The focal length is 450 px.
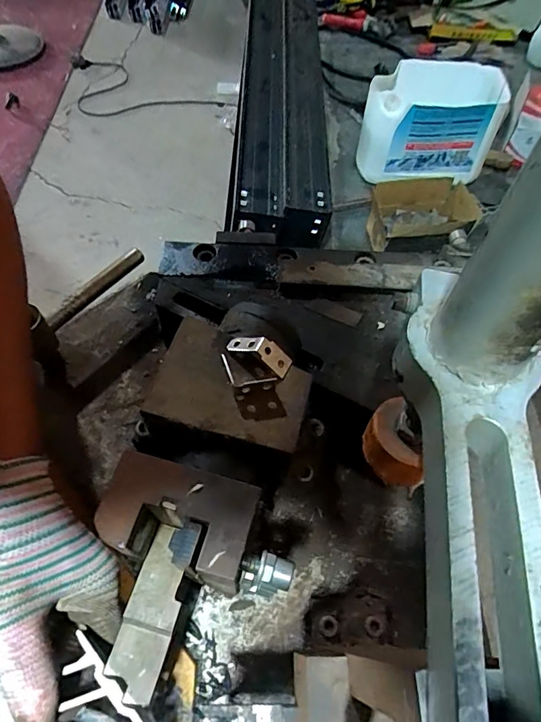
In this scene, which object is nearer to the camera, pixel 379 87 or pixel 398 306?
pixel 398 306

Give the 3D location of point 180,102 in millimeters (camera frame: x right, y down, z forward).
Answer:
(-451, -1294, 2281)

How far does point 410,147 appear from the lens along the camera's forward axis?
28.29 inches

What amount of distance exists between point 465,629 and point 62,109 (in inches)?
113.30

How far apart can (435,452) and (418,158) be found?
708 millimetres

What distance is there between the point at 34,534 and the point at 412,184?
66.6 cm

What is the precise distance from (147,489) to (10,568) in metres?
0.083

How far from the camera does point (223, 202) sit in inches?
71.76

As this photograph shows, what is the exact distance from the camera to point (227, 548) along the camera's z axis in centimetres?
23.1

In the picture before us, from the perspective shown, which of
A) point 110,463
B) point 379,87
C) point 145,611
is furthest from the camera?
point 379,87

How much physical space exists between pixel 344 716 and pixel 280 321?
0.812 feet

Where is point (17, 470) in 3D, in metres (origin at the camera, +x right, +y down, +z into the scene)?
(-0.152, 0.066, 0.273)

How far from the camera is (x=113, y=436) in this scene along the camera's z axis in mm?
388

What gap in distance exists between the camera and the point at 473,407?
160 millimetres

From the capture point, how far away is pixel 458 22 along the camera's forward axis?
1044 millimetres

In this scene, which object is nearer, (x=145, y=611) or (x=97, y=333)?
(x=145, y=611)

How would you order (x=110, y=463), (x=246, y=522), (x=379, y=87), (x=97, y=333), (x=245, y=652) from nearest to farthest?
(x=246, y=522), (x=245, y=652), (x=110, y=463), (x=97, y=333), (x=379, y=87)

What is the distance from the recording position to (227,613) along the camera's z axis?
325mm

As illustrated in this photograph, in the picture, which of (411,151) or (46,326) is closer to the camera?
(46,326)

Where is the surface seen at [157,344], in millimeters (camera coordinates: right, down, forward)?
(-109, -16, 438)

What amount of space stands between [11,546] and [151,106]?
2.497 meters

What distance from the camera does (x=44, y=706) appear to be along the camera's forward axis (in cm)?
23.2

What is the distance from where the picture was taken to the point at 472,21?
3.438 ft
